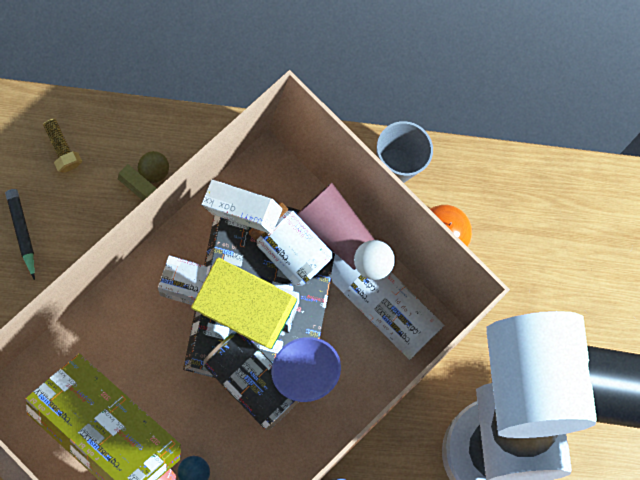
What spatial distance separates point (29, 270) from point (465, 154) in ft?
2.072

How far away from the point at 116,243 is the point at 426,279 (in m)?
0.444

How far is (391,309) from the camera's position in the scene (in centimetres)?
277.0

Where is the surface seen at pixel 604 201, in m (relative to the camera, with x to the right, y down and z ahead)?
(0.402, -0.054, 2.931)

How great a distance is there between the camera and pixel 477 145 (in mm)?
2925

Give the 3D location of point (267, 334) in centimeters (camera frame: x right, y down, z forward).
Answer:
(-6.6, 11.8, 259.9)

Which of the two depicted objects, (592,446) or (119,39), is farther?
(119,39)

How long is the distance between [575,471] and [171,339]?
22.67 inches

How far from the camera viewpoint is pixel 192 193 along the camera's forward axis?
281.0cm

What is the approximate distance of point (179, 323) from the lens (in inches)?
109.72

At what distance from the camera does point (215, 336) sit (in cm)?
268.4

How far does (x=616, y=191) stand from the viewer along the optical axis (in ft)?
9.640

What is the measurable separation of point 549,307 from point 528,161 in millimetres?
213

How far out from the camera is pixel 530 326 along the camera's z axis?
2257mm

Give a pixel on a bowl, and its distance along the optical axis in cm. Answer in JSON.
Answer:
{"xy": [306, 369], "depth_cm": 263.2}

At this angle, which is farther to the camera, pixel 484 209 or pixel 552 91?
pixel 552 91

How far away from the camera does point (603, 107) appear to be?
3.469 meters

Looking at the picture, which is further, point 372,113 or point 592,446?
point 372,113
